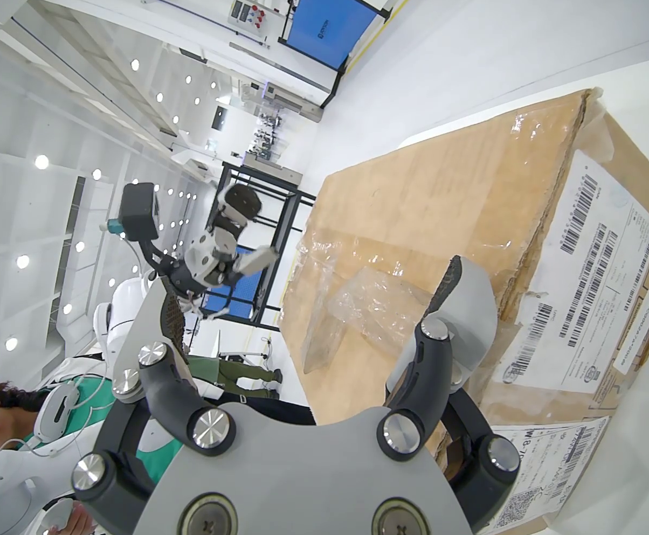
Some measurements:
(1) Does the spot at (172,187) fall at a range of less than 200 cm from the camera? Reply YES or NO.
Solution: NO.
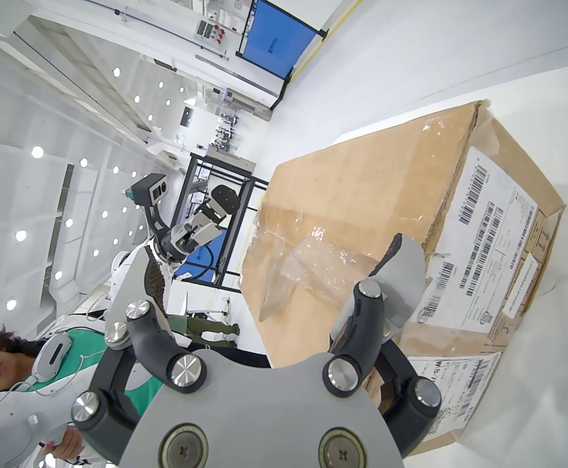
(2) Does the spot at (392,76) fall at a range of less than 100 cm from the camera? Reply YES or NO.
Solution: NO.
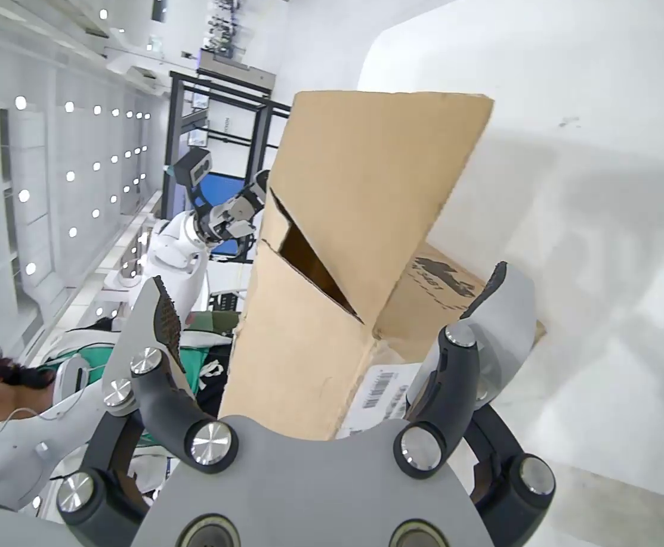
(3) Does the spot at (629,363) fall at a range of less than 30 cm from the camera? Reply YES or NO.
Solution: YES.
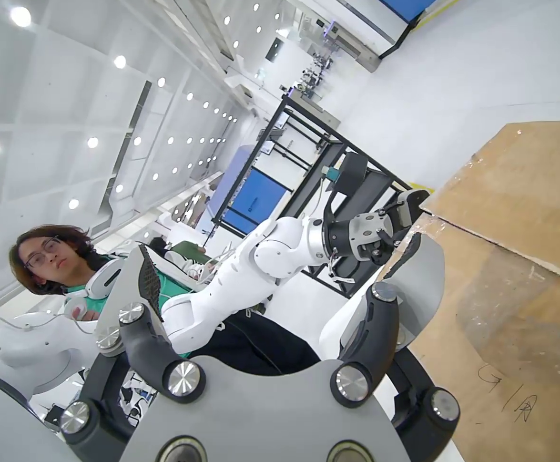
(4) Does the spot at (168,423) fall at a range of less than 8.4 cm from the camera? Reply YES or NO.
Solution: YES.
